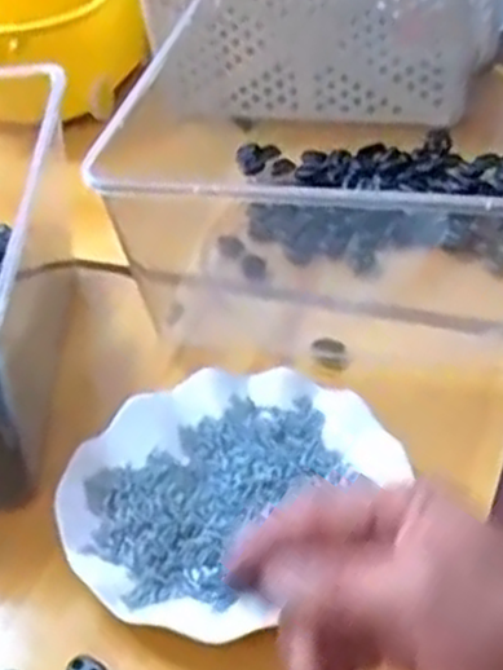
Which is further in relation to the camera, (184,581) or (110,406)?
(110,406)

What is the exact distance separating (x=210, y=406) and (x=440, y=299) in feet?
0.666

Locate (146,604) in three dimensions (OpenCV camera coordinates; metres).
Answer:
(-0.052, 0.134, 0.481)

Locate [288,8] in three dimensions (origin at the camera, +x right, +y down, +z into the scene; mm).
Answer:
(30, -261, 803)

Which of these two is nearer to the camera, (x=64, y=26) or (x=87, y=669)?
(x=87, y=669)

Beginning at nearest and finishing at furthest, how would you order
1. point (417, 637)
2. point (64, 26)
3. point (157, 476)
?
point (417, 637) < point (157, 476) < point (64, 26)

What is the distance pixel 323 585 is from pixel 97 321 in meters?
0.419

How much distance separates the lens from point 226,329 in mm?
643

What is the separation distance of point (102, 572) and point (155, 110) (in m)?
0.511

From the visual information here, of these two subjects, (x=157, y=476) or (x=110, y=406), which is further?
(x=110, y=406)

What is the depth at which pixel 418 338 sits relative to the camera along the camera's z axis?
2.097 ft

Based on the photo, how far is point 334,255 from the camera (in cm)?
72.9

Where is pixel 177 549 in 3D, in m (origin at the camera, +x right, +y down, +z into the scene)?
(-0.039, 0.113, 0.512)

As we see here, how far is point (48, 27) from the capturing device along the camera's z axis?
852mm

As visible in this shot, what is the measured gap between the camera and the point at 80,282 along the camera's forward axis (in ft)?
2.428

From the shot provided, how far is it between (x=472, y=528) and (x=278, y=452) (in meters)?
0.230

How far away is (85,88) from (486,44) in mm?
363

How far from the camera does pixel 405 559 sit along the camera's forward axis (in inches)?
13.27

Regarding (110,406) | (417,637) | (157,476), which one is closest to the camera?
(417,637)

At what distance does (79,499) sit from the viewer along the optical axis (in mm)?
541

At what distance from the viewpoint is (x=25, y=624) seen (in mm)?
574

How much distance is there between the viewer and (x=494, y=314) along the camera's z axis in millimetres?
685
